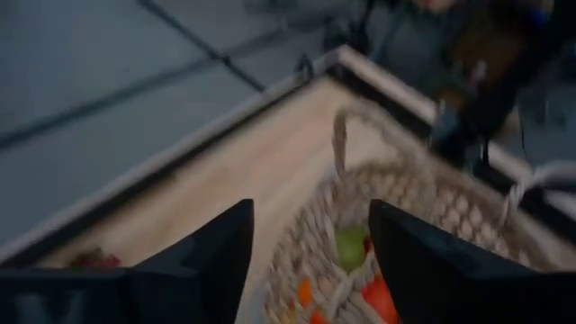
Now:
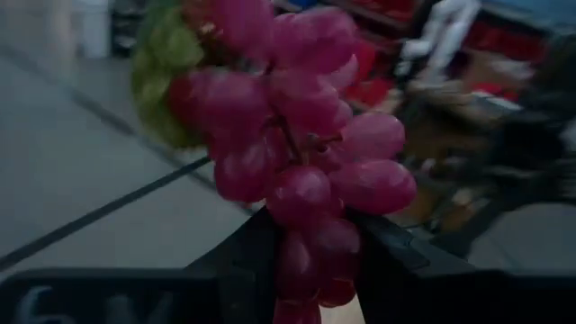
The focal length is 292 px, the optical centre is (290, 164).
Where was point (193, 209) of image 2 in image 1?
[225, 94]
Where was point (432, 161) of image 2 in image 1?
[485, 67]
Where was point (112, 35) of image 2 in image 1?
out of view
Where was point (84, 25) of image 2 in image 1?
out of view
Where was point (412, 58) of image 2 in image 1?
out of view
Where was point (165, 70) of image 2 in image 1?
moved
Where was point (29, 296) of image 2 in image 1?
on the gripper
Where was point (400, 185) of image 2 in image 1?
moved
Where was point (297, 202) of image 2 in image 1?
moved
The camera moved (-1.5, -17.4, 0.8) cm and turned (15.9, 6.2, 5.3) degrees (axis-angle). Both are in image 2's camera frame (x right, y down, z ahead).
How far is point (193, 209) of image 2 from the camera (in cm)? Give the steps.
In image 1: (225, 94)
Lens distortion: small
With the camera's turn undone = (225, 94) rotated by (-15.9, -6.2, -5.3) degrees = (190, 183)
Parallax in y = 183 - 209 = -26 px
Pixels from centre = 183 - 164 = 19 px
Depth = (focal length · move down - pixels from centre · move ahead) / parallax = (292 · (-17.4) - 19 · 0.8) / (-26) = (-5080.8 - 15.2) / (-26) = -5096 / (-26) = 196.0 cm
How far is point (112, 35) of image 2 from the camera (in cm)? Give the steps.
In image 1: out of view, so can't triangulate
Estimated depth ≈ 361.1 cm
